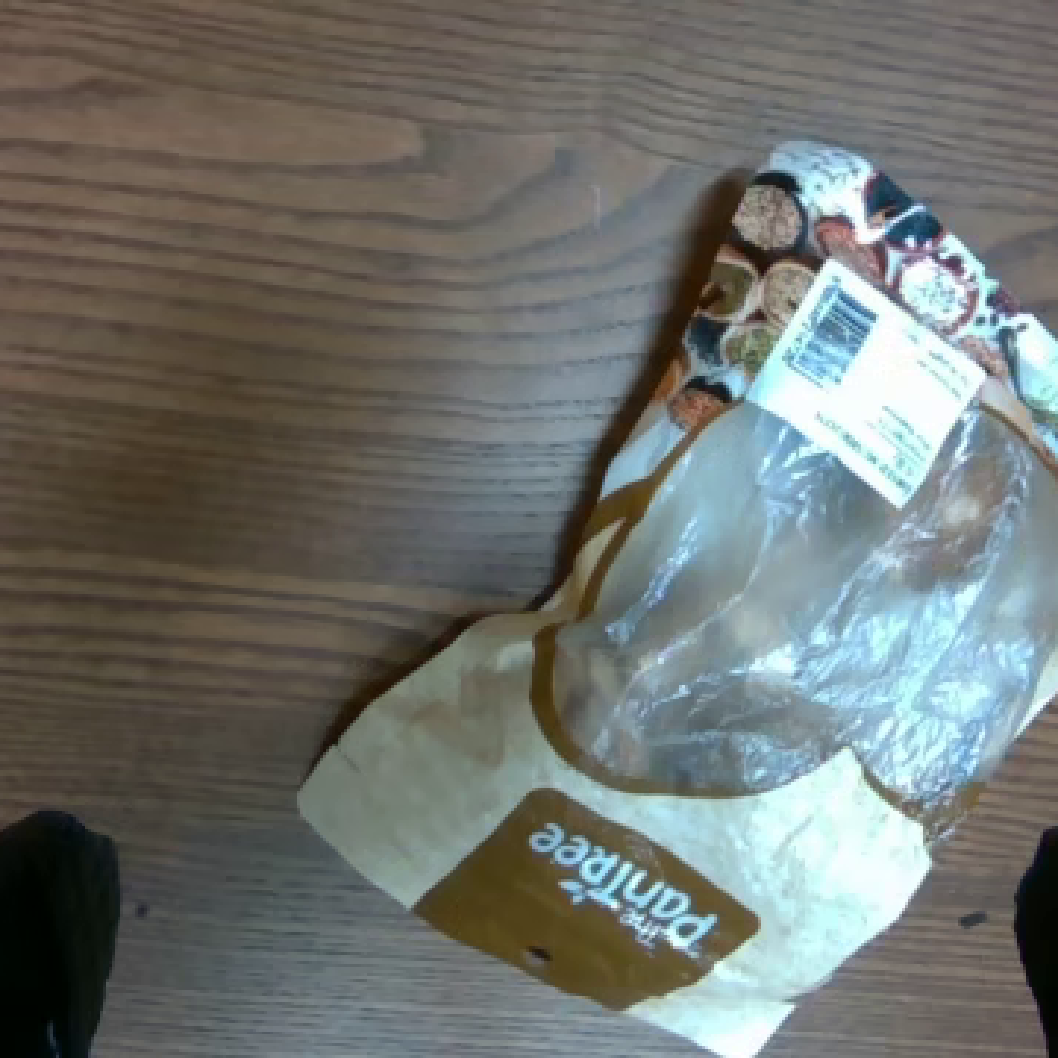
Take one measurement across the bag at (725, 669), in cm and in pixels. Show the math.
True size: about 21.1 cm
Opposite edges: (483, 950), (1029, 319)
Size in pixels = sqrt((1029 - 483)^2 + (950 - 319)^2) = 834 px
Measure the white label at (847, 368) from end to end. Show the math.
True size: about 4.4 cm
Opposite edges: (790, 327), (945, 439)
Size in pixels = sqrt((945 - 790)^2 + (439 - 327)^2) = 191 px
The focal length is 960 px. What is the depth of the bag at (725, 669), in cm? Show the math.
Distance = focal length * true size / size in pixels = 960 * 21.1 / 834 = 24.3 cm
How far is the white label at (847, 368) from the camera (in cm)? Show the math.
Distance = focal length * true size / size in pixels = 960 * 4.4 / 191 = 22.1 cm
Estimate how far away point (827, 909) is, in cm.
22.8
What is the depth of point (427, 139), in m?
0.252
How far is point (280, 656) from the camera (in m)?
0.259
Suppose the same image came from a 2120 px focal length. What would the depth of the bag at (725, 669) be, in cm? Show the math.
Distance = focal length * true size / size in pixels = 2120 * 21.1 / 834 = 53.6 cm
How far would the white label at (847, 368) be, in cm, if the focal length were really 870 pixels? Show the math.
Distance = focal length * true size / size in pixels = 870 * 4.4 / 191 = 20.0 cm
